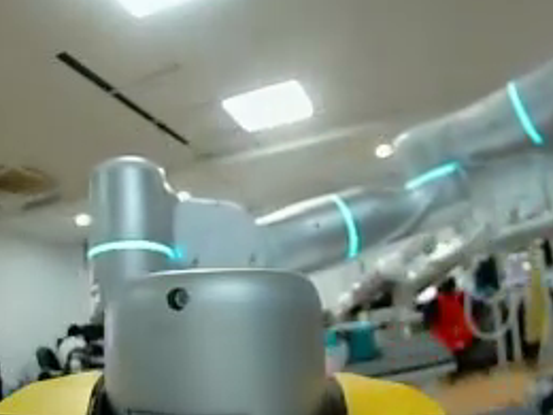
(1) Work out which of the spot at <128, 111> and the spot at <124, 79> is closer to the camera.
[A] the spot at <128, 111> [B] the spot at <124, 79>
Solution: B
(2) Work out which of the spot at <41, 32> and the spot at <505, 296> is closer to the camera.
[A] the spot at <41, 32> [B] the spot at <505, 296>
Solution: A
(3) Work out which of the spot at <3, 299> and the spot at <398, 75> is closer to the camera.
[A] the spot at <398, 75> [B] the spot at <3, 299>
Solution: A
